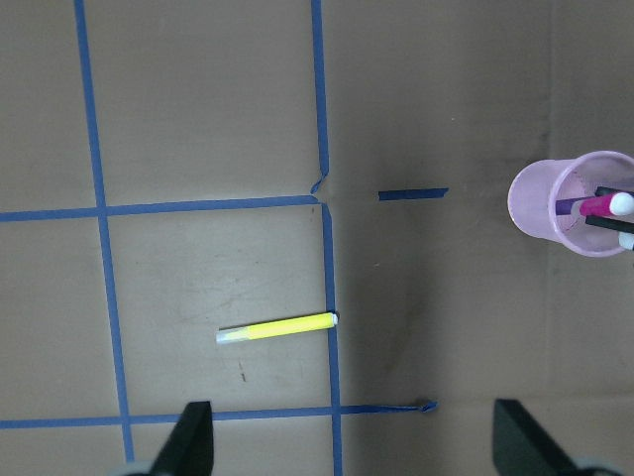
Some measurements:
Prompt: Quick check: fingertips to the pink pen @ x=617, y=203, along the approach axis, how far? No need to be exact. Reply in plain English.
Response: Around 7in forward.

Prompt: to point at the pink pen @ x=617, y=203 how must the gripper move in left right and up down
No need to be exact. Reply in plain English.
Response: Jog 8in to the right and 3in up.

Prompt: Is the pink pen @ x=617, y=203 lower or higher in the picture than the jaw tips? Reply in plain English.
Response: The pink pen @ x=617, y=203 is higher in the picture.

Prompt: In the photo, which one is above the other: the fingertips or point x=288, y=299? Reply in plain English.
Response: Point x=288, y=299 appears above the fingertips in the photo.

